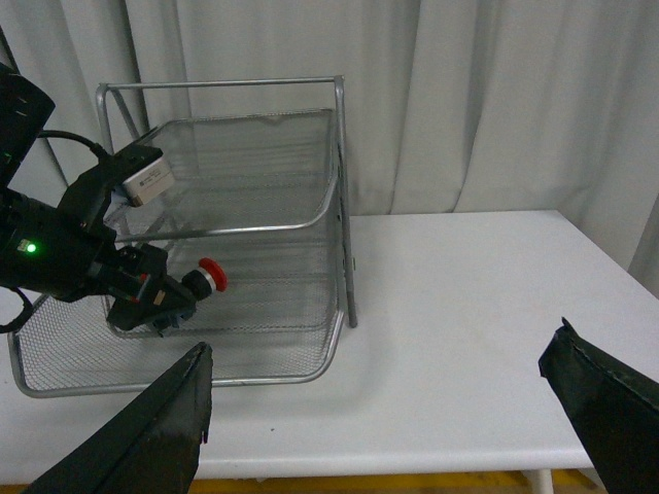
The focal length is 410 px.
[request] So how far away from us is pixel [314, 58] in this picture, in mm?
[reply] 598 millimetres
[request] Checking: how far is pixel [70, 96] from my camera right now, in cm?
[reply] 62.1 centimetres
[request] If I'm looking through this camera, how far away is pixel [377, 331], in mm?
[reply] 493 millimetres
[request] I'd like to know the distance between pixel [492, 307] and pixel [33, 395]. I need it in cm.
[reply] 48.8 centimetres
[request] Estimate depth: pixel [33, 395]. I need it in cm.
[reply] 30.0 centimetres
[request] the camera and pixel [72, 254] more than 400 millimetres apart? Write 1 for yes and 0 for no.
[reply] 0
